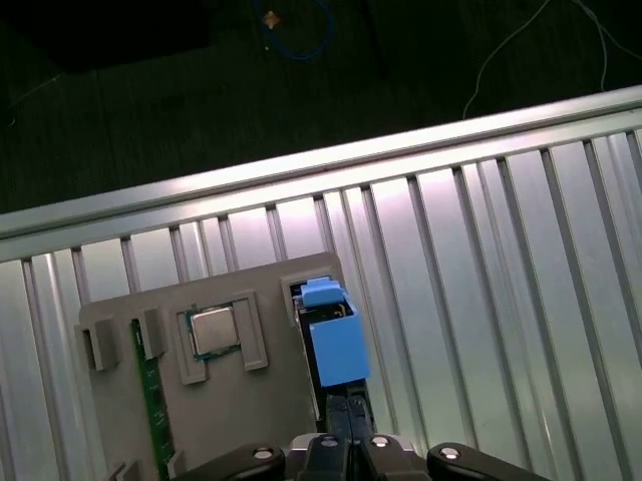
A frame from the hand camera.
farther item, the processor chip @ (213, 332) vs the disk @ (336, 346) - the processor chip
3D dist the disk @ (336, 346) to the processor chip @ (213, 332) - 0.16 m
the point at (321, 125) z-depth - 1.14 m
more distant of the point at (407, 458) / the point at (2, 111) - the point at (2, 111)
